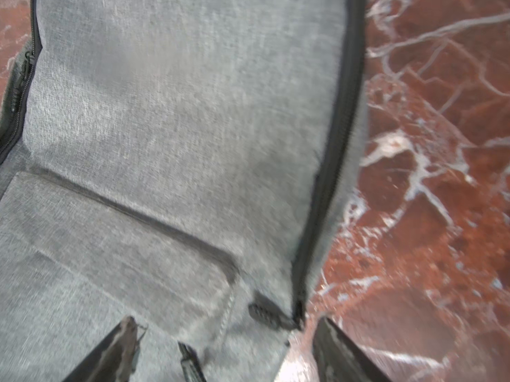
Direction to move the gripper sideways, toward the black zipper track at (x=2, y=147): left.
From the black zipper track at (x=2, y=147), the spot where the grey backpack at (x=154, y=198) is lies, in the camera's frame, 0.152 m to the right, 0.043 m down and 0.045 m back.
